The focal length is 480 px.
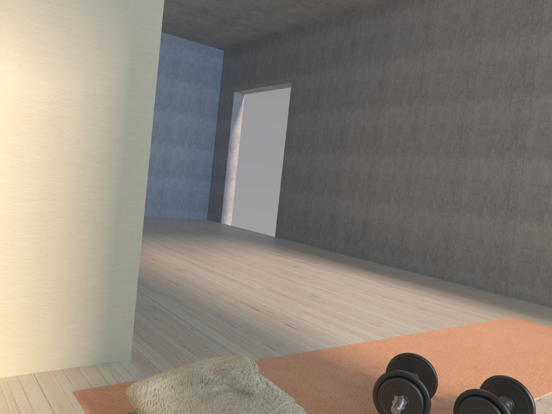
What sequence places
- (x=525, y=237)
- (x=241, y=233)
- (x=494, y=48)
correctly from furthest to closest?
(x=241, y=233) > (x=494, y=48) > (x=525, y=237)

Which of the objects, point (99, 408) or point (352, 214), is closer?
point (99, 408)

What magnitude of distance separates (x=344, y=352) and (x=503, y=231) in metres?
2.45

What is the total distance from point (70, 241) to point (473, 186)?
3530 mm

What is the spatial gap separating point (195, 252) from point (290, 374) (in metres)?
2.74

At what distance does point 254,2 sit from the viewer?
18.2ft

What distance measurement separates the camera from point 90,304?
168cm

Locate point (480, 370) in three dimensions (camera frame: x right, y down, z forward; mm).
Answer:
(882, 707, 2066)

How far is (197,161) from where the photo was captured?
7686 mm

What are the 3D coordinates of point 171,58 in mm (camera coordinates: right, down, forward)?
(-1583, -2253, 7253)

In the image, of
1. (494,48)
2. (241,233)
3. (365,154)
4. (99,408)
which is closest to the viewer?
(99,408)

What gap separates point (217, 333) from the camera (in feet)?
7.16

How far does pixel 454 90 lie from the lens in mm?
4369

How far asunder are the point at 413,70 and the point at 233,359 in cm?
413

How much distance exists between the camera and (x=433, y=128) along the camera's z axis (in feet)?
14.8

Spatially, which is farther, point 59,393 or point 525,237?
point 525,237

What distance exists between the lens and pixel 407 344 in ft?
7.61

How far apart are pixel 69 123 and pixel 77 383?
0.85 m

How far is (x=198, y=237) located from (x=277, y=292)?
99.3 inches

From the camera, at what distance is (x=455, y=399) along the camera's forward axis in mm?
1734

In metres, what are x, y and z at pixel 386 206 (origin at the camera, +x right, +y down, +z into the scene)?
(1.14, 0.00, 4.93)

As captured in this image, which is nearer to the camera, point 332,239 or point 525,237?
point 525,237

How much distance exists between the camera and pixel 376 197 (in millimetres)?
5034
